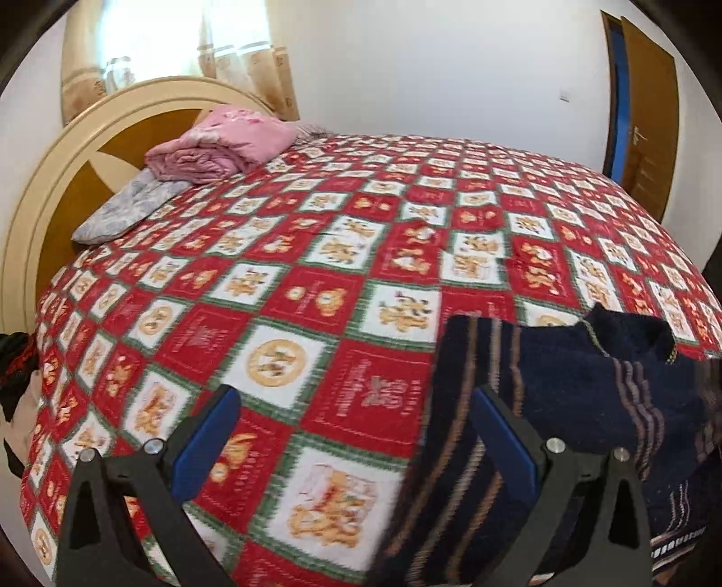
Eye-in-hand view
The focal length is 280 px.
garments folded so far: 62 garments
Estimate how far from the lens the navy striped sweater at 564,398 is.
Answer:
160 millimetres
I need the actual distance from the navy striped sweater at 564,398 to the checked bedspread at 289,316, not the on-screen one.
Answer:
267 millimetres
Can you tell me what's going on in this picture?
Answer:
A two-fingered gripper is held over a bed with a red, white and green patterned cover, where a dark striped knitted garment lies at the lower right, with bedding by the headboard and a curtained window behind.
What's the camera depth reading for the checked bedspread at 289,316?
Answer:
280 millimetres
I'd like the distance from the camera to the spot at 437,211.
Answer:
458 millimetres
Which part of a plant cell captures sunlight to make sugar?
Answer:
The chloroplast
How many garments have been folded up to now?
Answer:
So far, 62 garments have been folded.
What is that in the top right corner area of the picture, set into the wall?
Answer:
It is a brown wooden door standing open.
